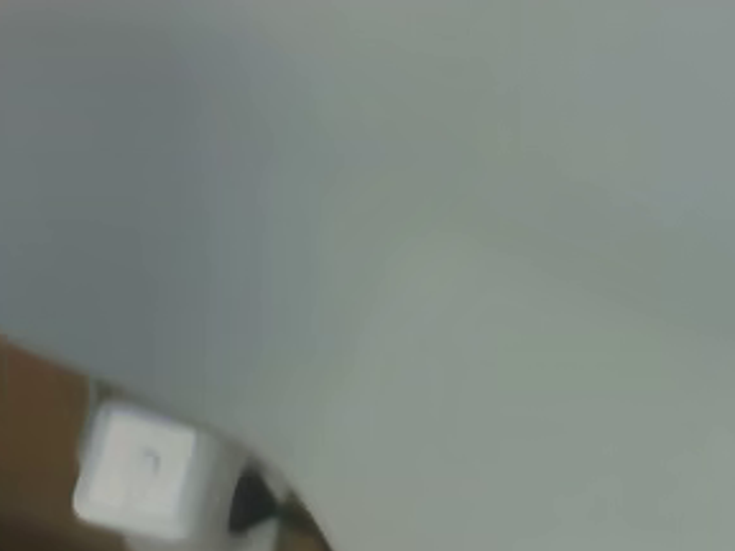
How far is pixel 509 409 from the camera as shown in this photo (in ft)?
1.02

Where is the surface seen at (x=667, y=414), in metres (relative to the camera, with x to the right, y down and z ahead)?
(0.060, 0.028, 0.306)

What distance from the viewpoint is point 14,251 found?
0.34 metres

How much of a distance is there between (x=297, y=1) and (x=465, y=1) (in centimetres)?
3.7

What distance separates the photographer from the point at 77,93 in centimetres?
34.3

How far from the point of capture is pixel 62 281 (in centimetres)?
33.3

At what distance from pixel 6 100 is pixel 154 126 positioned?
0.111ft

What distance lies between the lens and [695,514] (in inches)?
11.82

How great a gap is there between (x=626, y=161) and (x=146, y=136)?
10.3 cm

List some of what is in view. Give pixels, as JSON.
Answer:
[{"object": "white plug block", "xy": [154, 480]}]

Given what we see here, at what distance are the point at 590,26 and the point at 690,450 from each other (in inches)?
3.67

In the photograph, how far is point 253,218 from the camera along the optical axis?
329 mm

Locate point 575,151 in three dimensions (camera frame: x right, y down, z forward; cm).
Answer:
(4.4, -2.6, 32.2)

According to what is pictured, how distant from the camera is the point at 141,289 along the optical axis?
0.33m

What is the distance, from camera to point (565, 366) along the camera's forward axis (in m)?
0.31
